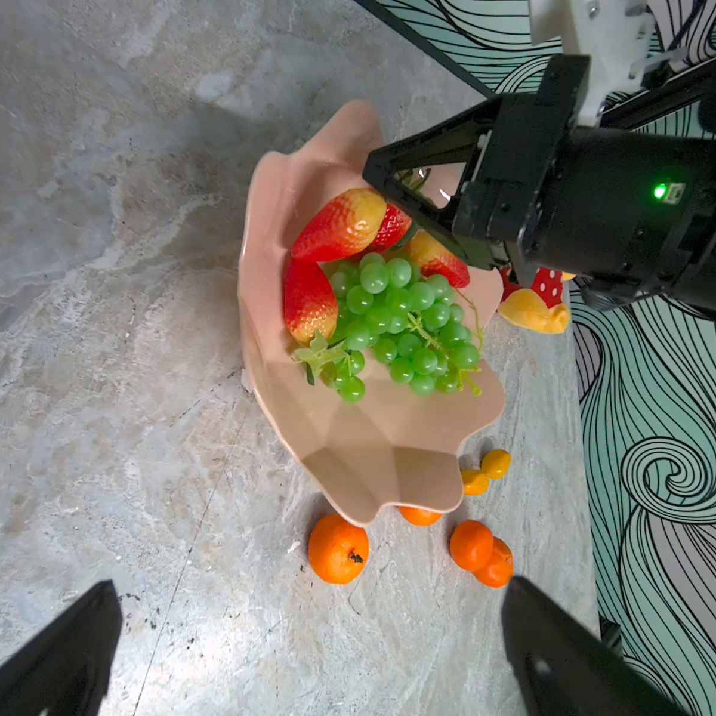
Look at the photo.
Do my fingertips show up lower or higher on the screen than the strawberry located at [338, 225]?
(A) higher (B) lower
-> (B) lower
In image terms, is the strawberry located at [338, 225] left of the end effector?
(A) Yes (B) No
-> (B) No
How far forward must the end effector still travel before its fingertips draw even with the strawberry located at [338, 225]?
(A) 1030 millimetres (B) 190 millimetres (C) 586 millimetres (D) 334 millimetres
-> (B) 190 millimetres
